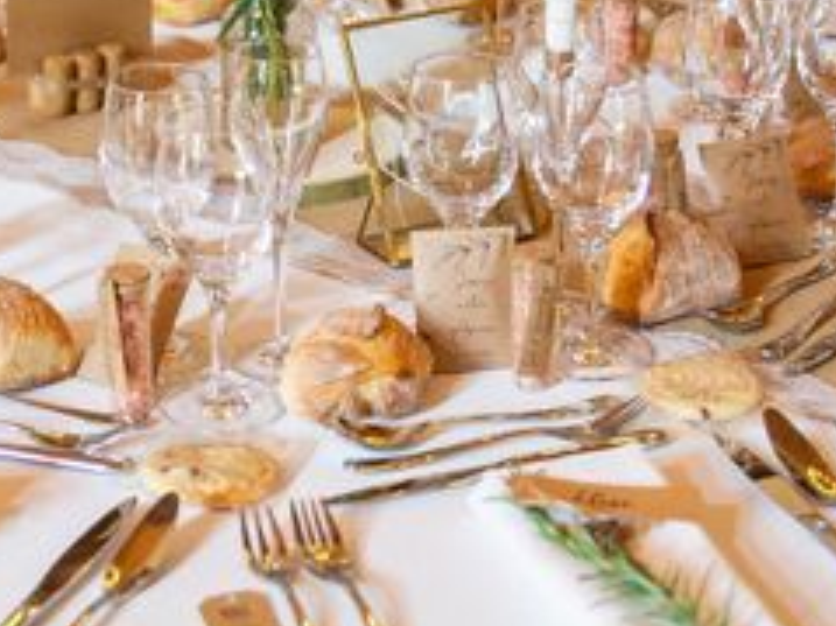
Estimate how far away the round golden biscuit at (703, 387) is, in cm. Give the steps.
Edges: (641, 387), (766, 387)
Real size ~ 8.4 cm
Size in the image = 766 - 641 = 125 px
Focal length ~ 2310 px
Depth = focal length * real size / size in the image = 2310 * 8.4 / 125 = 155.2 cm
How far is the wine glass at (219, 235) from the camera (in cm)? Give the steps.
Edges: (210, 87), (210, 422)
Real size ~ 22.1 cm
Size in the image = 422 - 87 = 335 px
Depth = focal length * real size / size in the image = 2310 * 22.1 / 335 = 152.4 cm
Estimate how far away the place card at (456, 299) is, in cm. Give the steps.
Edges: (462, 228), (462, 373)
Real size ~ 10.1 cm
Size in the image = 373 - 228 = 145 px
Depth = focal length * real size / size in the image = 2310 * 10.1 / 145 = 160.9 cm
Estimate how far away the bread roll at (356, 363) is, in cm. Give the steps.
Edges: (281, 365), (434, 365)
Real size ~ 10.2 cm
Size in the image = 434 - 281 = 153 px
Depth = focal length * real size / size in the image = 2310 * 10.2 / 153 = 154.0 cm
